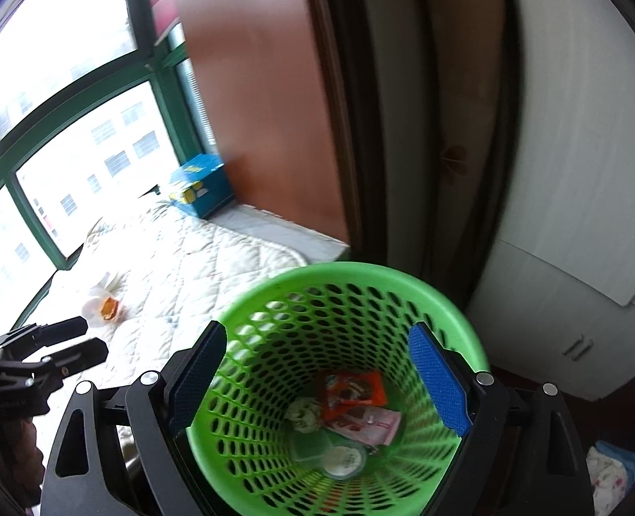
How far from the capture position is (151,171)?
762 mm

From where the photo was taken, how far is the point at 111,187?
66.1 centimetres

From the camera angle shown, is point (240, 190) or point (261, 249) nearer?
point (261, 249)

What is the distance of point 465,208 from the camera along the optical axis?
21.36 inches

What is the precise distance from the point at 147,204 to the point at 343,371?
2.231 feet

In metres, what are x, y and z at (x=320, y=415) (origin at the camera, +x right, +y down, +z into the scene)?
(0.004, 0.241, 0.347)

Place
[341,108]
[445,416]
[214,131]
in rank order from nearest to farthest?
[445,416]
[341,108]
[214,131]

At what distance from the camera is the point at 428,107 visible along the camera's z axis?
42.9 centimetres

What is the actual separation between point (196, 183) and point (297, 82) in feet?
1.122

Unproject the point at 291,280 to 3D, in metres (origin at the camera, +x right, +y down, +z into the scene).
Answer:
(-0.028, 0.025, 0.284)

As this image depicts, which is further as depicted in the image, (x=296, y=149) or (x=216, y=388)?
(x=296, y=149)

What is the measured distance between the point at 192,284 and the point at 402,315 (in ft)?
1.040

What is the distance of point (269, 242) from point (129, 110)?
0.749 m

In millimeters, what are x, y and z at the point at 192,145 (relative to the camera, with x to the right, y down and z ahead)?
(-450, -404, 794)

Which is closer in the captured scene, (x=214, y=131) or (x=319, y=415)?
(x=319, y=415)

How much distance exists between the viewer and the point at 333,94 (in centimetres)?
23.9

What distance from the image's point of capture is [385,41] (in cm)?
24.8

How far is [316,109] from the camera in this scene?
0.257m

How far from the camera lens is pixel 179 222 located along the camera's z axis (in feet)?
1.799

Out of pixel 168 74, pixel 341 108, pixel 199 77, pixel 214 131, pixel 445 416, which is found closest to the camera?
pixel 445 416

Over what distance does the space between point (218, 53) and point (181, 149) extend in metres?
0.603

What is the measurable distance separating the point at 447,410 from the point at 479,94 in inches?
20.31

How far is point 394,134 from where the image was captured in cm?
34.7
